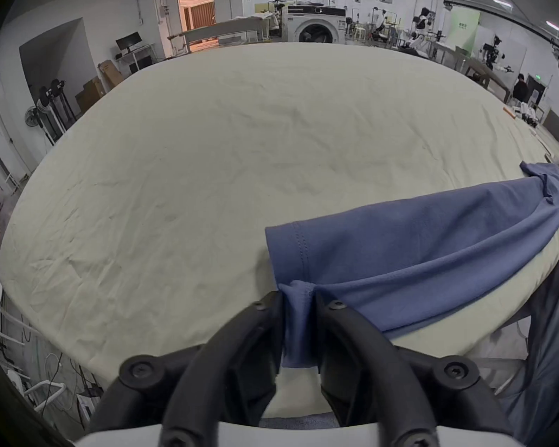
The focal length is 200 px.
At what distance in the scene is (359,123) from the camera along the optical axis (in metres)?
0.231

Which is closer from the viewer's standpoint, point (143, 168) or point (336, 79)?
point (143, 168)

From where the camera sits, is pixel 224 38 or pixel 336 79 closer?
pixel 336 79

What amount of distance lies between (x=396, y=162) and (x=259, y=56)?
59.5 centimetres

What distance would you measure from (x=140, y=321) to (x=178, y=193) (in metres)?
0.119

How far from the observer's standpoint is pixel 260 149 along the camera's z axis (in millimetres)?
205

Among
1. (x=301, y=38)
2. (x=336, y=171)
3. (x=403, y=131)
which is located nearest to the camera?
(x=336, y=171)

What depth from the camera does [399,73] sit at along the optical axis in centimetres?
40.0

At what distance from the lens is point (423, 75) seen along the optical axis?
41.8cm

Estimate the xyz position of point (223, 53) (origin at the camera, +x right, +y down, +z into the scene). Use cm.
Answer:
(-24.9, -67.7, 59.0)

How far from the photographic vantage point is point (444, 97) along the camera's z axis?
0.318 metres

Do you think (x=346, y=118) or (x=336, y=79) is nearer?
(x=346, y=118)

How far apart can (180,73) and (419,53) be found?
5342 mm

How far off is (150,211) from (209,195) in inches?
2.48

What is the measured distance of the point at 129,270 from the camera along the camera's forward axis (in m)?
0.136

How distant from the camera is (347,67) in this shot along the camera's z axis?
1.282 feet

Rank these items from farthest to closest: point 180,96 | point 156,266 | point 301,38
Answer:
point 301,38, point 180,96, point 156,266

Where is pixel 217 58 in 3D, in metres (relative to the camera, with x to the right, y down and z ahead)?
(-0.243, -0.589, 0.534)

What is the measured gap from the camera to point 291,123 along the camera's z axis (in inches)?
9.10

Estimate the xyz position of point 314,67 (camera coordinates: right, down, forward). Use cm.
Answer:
(7.7, -37.8, 38.0)

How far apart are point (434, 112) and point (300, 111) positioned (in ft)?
0.896

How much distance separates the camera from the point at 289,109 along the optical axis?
0.254m

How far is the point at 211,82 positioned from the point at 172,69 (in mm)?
391
